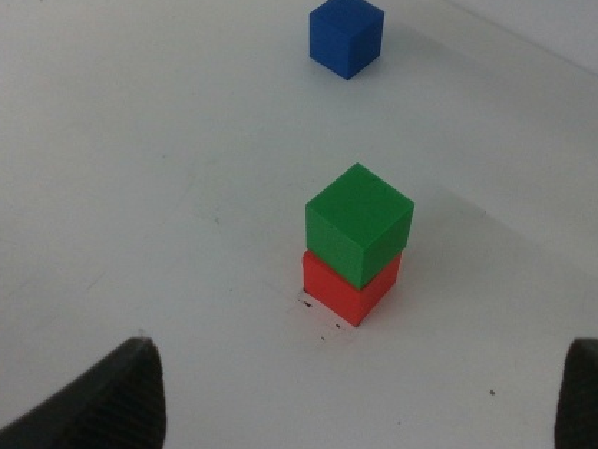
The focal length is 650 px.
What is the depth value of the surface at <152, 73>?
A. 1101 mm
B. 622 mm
B
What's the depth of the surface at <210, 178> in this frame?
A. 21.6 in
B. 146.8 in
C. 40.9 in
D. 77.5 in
A
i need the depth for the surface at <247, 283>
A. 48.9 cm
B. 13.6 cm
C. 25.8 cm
A
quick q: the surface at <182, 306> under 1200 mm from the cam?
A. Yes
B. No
A
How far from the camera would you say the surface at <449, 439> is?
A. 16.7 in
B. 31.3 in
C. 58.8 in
A
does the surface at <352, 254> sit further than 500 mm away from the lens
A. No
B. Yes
A
